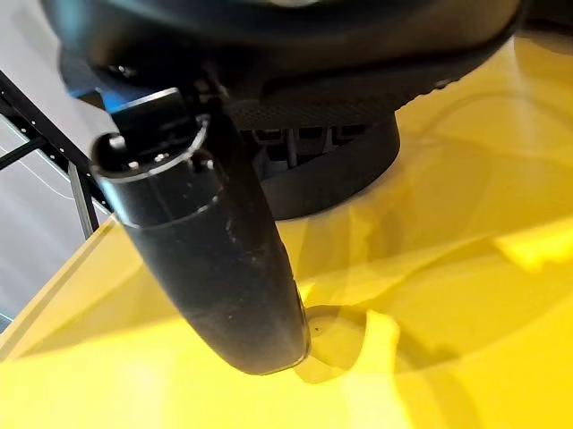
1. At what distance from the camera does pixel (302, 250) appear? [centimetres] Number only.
16.7
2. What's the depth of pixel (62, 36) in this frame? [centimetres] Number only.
4.6
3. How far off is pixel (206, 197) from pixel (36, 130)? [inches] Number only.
28.4
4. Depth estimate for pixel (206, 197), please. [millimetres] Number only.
52
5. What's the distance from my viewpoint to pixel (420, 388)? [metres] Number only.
0.088
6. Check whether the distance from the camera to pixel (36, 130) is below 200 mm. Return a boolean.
false
